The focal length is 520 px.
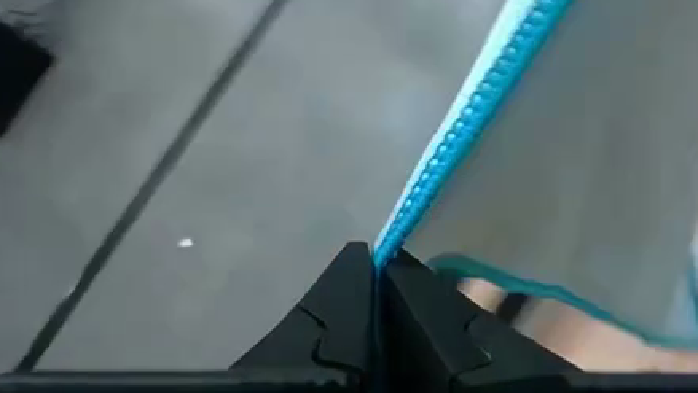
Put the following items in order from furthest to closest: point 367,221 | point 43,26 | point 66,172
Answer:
1. point 43,26
2. point 66,172
3. point 367,221

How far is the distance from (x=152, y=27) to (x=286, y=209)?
105.7cm

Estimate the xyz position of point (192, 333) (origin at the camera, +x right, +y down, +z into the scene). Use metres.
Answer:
(-0.465, 0.404, 1.523)

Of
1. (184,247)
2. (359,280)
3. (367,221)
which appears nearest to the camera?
(359,280)

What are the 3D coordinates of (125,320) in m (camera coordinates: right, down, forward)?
(-0.722, 0.400, 1.648)

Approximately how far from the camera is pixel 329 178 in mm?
1465

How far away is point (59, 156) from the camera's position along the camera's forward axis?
2.023 meters

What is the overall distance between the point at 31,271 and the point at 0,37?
1044mm

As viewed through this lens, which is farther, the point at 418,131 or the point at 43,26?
the point at 43,26

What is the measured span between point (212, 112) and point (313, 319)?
1.752m

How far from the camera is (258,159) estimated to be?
159.3cm

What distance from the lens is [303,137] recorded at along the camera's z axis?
5.053 ft

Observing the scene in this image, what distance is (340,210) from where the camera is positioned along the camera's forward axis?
142.2 cm

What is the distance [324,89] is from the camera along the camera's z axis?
155.6 centimetres

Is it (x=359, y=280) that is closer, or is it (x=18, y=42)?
(x=359, y=280)

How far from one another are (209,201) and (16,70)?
4.405 ft

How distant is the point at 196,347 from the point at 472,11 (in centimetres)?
123.4

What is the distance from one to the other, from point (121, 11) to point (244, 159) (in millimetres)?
1046

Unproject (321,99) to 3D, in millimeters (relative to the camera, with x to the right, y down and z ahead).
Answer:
(-86, -294, 1553)

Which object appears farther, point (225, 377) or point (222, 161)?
point (222, 161)

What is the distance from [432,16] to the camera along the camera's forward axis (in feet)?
4.801

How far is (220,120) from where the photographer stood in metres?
1.707

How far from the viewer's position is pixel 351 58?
1.547 m
